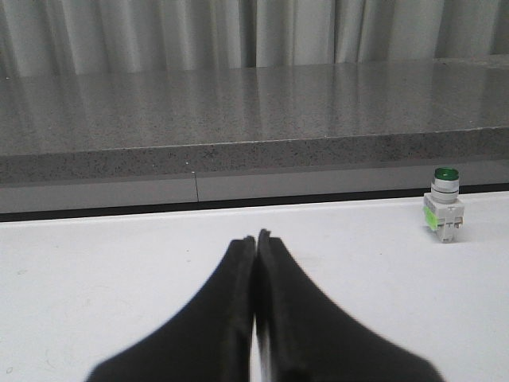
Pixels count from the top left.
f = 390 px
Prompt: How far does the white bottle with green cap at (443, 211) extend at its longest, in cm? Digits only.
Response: 8.4

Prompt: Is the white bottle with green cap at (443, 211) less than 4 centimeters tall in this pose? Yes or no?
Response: No

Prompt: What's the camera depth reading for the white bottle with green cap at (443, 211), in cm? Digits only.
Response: 42.6

